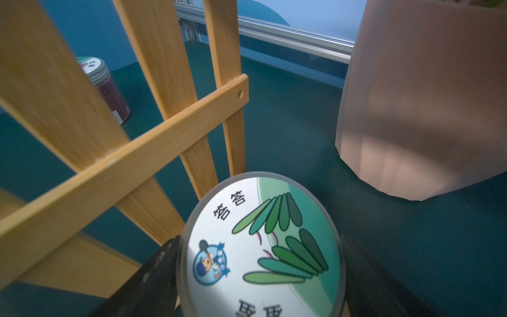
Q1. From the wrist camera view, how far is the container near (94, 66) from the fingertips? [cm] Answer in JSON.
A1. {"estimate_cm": 33.3}

